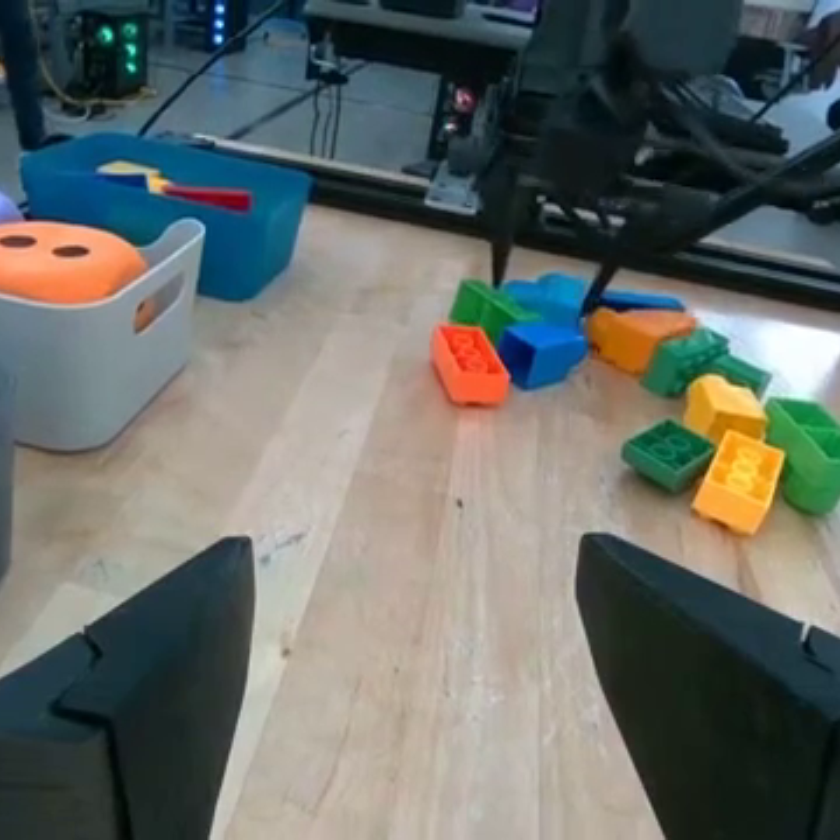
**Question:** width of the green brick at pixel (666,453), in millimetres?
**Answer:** It's about 37 millimetres across.

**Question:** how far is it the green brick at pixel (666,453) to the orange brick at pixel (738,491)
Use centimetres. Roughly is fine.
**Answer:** 4 centimetres

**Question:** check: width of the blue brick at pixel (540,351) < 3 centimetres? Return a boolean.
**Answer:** false

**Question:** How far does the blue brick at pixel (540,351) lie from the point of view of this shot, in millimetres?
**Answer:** It's about 472 millimetres away.

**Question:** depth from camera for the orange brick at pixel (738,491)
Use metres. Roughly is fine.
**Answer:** 0.38 metres or so.

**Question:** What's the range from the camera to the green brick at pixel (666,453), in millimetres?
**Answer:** I'd estimate 410 millimetres.

